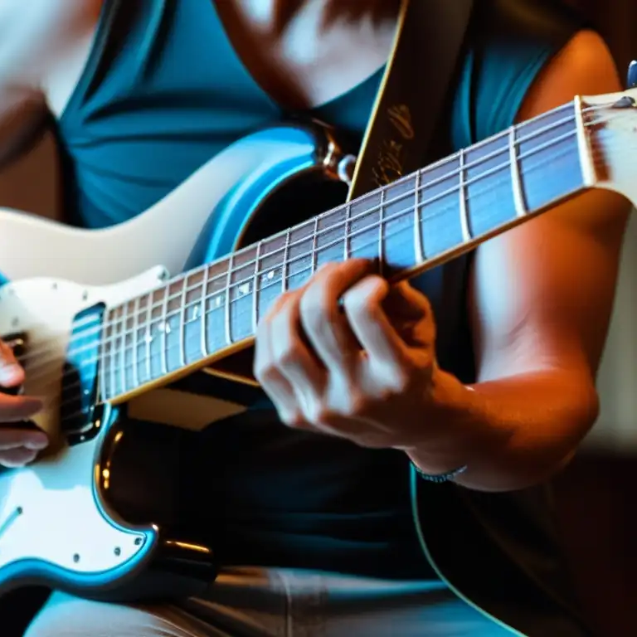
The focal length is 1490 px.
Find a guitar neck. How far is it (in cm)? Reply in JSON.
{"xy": [348, 233], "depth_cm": 118.8}
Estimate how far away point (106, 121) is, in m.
1.563
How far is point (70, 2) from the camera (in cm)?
154.7
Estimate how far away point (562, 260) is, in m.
1.330
